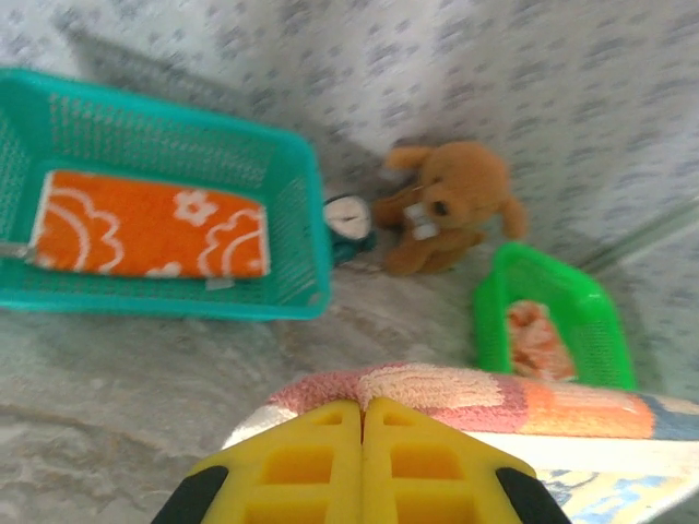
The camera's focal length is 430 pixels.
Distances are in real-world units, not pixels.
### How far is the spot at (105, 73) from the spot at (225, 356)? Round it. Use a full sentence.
distance from the spot at (105, 73) to the spot at (225, 356) is roughly 40 centimeters

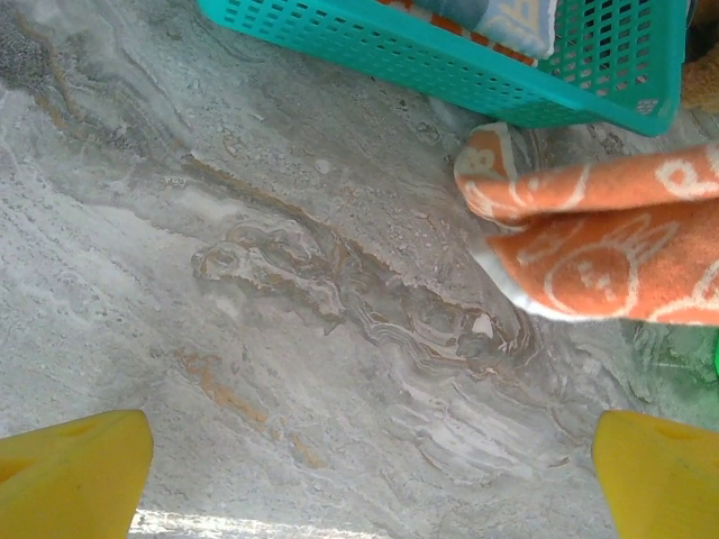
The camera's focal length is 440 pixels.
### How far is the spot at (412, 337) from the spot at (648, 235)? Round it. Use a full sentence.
distance from the spot at (412, 337) to the spot at (648, 235) is roughly 17 centimeters

